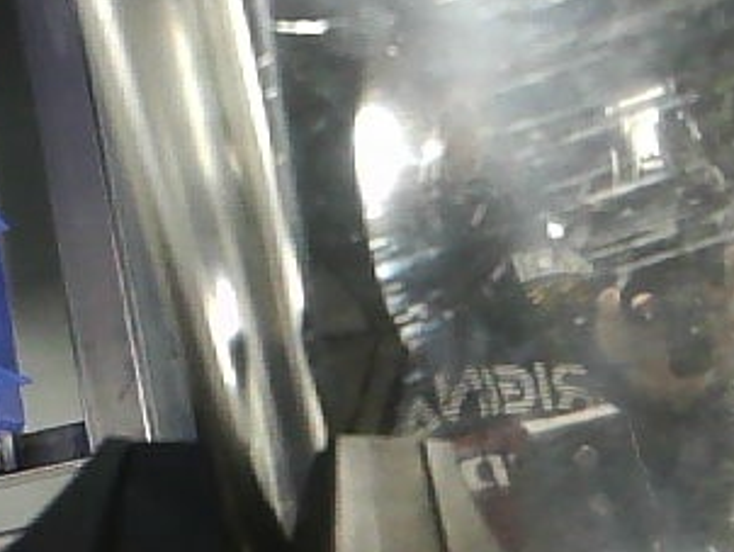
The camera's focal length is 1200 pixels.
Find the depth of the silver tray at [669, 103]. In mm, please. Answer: 186
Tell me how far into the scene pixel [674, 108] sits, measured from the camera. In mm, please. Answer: 186
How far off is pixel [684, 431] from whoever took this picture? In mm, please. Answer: 199
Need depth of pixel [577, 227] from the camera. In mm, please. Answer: 187
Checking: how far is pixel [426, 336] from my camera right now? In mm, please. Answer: 186
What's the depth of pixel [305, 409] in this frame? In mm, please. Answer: 145
